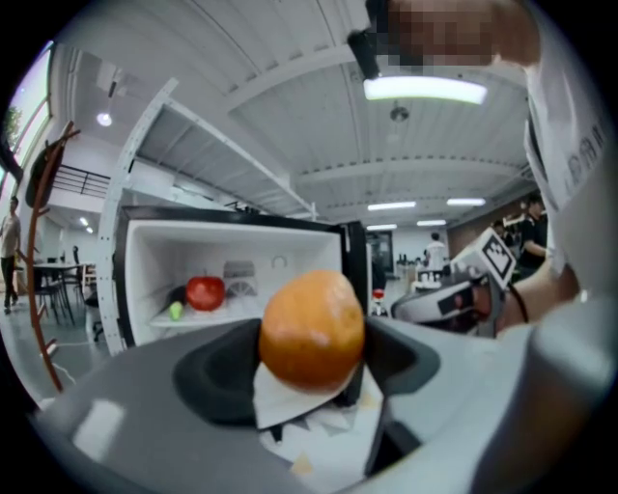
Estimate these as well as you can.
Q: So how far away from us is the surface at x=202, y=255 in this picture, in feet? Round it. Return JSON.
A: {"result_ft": 1}
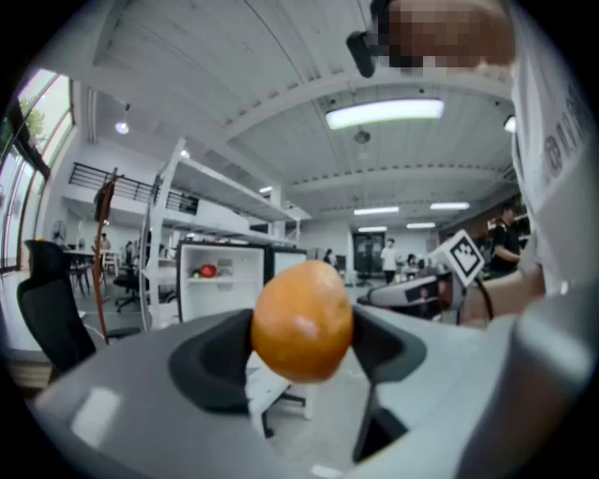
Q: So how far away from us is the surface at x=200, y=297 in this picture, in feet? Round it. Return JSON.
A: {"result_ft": 2}
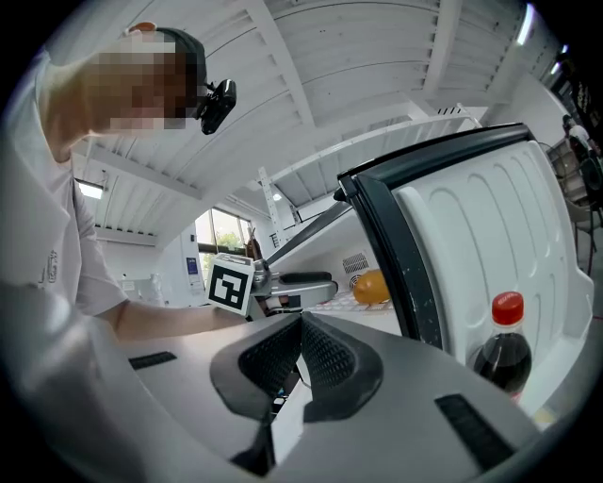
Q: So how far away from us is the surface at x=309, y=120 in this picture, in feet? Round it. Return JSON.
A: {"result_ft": 4}
